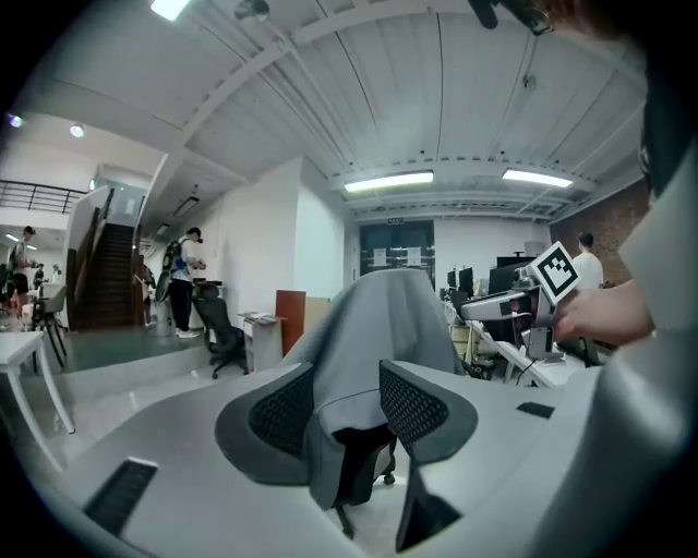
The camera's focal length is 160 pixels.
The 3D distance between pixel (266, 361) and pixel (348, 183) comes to 8 feet.
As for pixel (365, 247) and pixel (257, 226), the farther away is pixel (365, 247).
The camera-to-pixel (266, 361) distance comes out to 5 feet.
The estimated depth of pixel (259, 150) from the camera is 6 feet.
